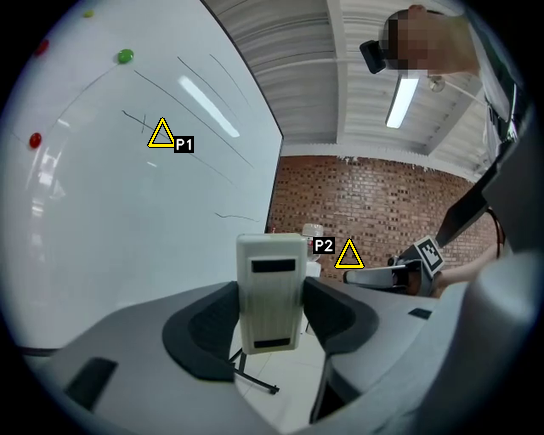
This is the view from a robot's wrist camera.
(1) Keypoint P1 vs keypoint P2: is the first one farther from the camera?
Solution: No.
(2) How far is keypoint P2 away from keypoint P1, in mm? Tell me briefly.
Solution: approx 2094 millimetres
